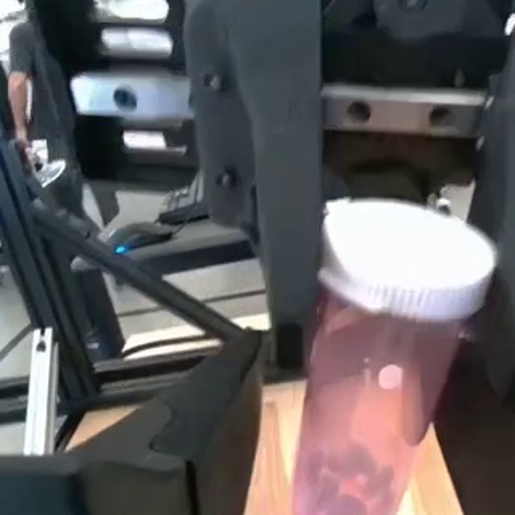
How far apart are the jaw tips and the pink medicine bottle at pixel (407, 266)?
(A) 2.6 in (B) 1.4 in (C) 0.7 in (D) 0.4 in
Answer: B
